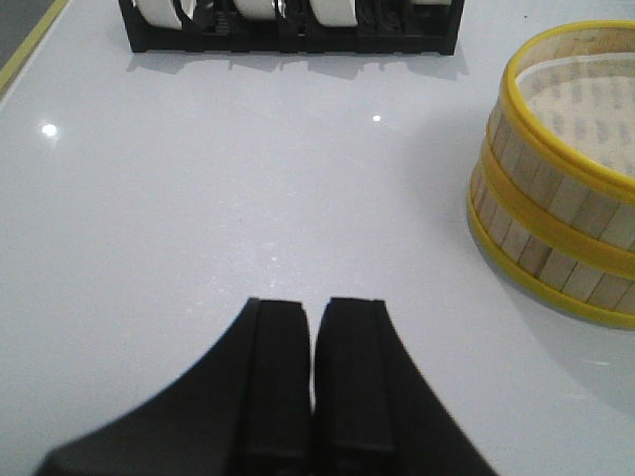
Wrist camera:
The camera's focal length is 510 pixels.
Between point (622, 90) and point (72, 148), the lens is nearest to point (622, 90).
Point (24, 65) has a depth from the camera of 0.619 metres.
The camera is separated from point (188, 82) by 0.597 metres.
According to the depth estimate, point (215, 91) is 0.585 metres from the camera.
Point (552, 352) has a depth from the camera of 0.374 metres.
